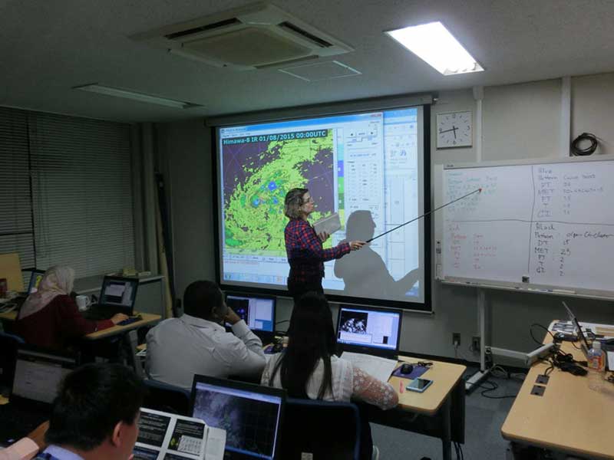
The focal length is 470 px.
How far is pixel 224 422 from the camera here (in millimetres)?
1675

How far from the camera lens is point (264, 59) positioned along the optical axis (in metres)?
3.07

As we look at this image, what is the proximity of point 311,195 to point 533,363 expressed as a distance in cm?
286

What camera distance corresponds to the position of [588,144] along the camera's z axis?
375 centimetres

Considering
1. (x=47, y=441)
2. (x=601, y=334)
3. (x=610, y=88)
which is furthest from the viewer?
(x=610, y=88)

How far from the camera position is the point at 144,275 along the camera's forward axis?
5.64m

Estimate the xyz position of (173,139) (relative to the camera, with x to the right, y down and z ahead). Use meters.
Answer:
(-1.69, -1.15, 5.95)

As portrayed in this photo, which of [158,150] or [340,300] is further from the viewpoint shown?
[158,150]

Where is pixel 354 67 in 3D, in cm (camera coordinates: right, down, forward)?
(35, -117, 339)

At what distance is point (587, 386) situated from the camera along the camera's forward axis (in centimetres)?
223

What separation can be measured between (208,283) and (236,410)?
877mm

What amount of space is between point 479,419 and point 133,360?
2638 millimetres

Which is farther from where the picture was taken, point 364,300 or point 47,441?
point 364,300

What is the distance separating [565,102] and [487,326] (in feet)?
6.58

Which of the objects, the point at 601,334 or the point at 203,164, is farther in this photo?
the point at 203,164

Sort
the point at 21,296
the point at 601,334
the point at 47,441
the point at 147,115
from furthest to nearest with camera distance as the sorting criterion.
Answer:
the point at 147,115 > the point at 21,296 > the point at 601,334 > the point at 47,441

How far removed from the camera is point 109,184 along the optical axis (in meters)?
5.77

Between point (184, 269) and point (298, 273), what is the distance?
103 inches

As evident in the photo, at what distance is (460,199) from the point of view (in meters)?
4.05

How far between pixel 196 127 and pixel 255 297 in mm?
3236

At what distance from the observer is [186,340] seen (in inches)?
85.8

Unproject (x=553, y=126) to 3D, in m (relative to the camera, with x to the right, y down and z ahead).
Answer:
(2.03, -0.85, 3.87)

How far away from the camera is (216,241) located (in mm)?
5637
